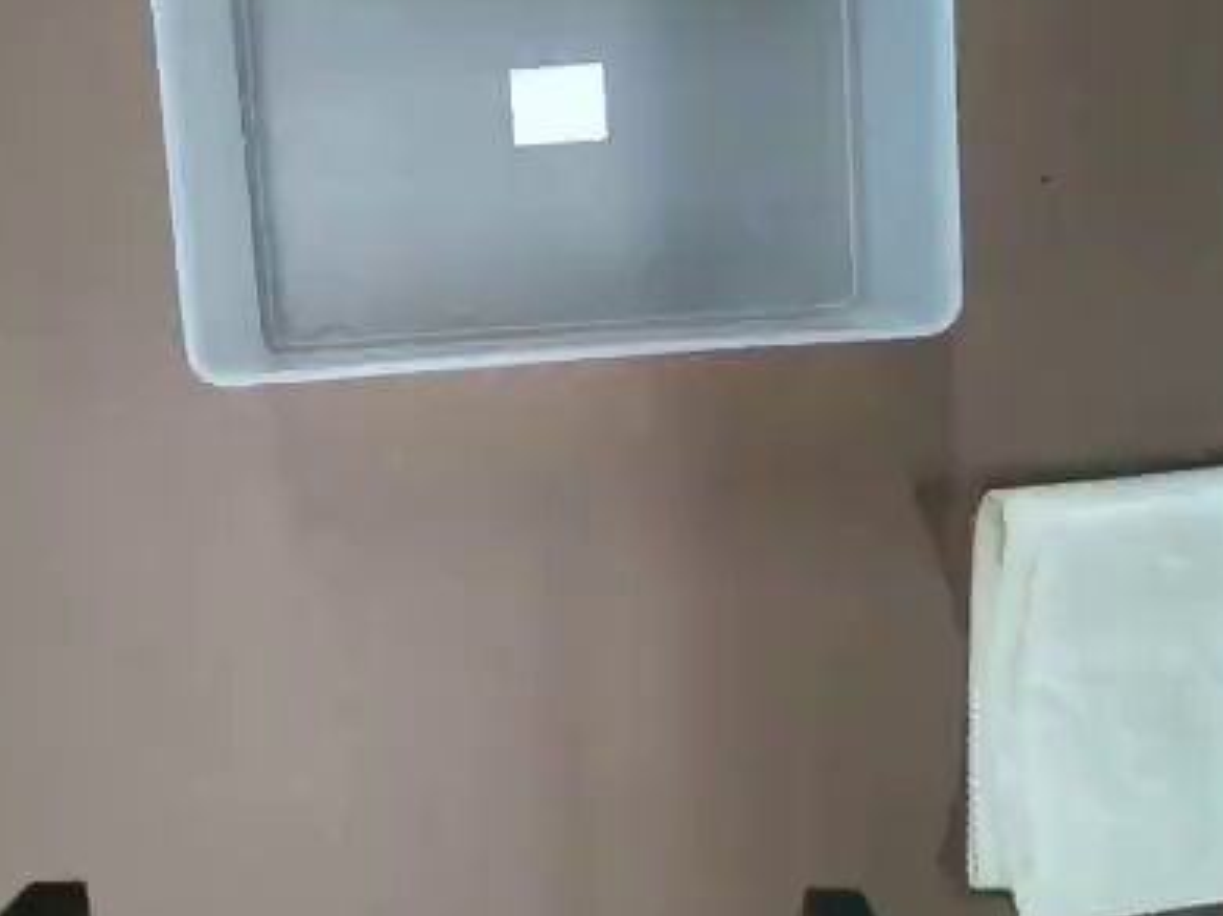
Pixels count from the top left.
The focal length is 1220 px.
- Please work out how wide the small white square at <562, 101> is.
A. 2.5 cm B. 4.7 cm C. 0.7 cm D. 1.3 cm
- B. 4.7 cm
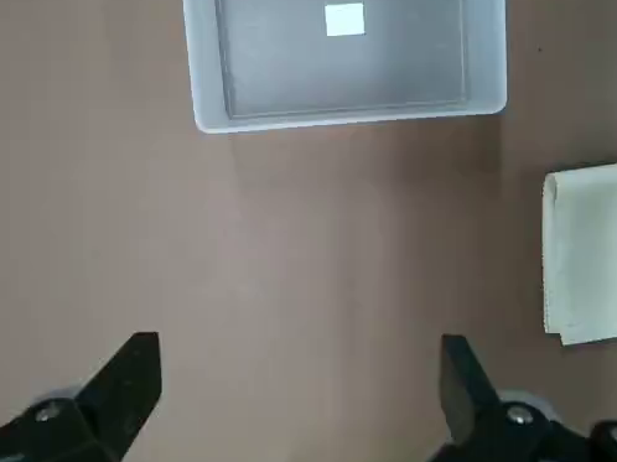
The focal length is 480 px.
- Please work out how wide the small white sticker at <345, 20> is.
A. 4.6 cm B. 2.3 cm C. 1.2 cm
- A. 4.6 cm
